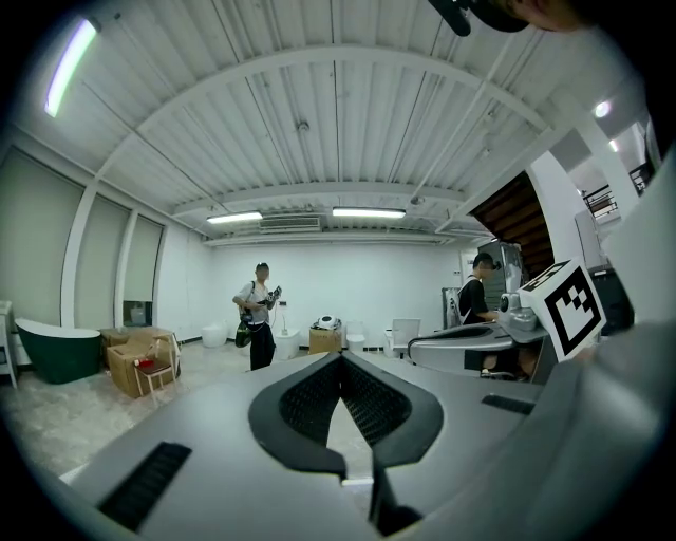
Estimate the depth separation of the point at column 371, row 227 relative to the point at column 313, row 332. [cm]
113cm
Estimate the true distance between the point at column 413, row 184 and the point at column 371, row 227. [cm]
172cm
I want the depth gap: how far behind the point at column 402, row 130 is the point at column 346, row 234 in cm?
201cm
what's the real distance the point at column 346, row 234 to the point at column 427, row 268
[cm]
220cm
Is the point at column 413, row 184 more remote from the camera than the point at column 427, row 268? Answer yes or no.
No
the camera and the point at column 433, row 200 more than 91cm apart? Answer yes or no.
Yes
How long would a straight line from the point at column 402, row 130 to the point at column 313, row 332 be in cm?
320cm
